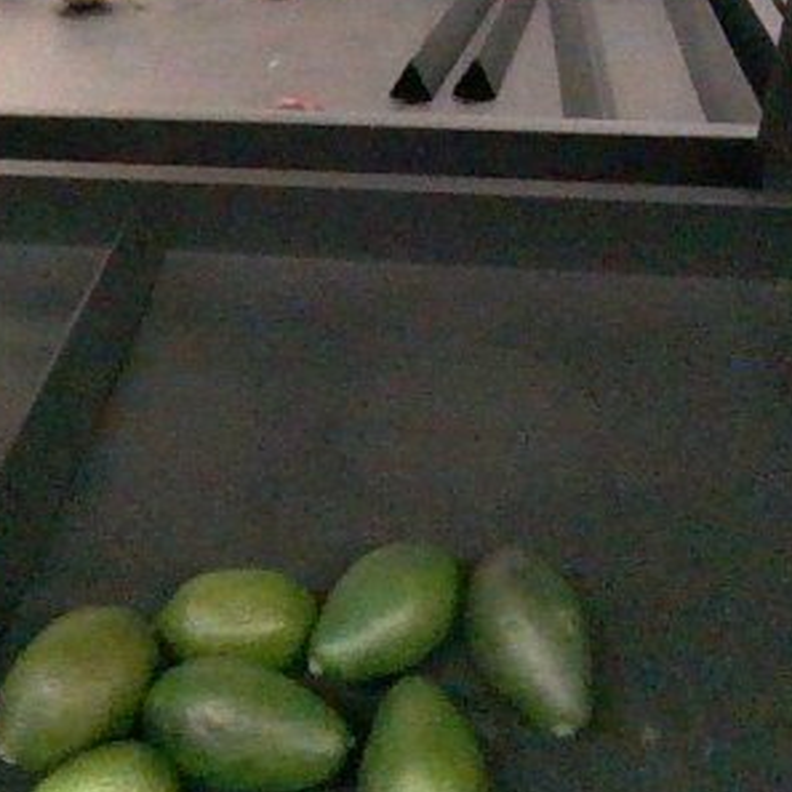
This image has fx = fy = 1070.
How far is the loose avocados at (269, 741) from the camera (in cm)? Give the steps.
True size ≈ 9.6 cm
Endpoints: (150, 693), (341, 770)
Size in the image = √((341 − 150)² + (770 − 693)²) = 206 px
Depth = focal length × true size ÷ size in the image = 1070 × 9.6 ÷ 206 = 49.9 cm
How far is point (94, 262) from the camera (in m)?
0.876
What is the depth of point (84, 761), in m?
0.474
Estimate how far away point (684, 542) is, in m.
0.614
